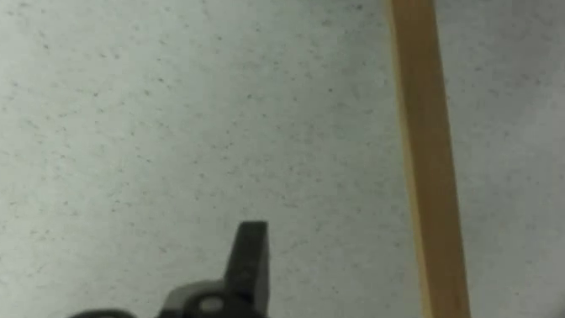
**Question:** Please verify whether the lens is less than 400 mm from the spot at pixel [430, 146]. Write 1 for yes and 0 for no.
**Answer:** 1

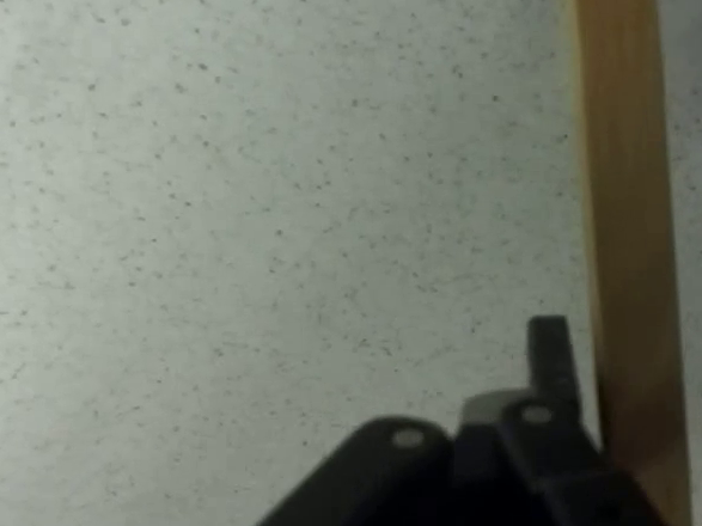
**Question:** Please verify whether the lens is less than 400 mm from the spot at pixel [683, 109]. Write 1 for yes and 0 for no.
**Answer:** 1

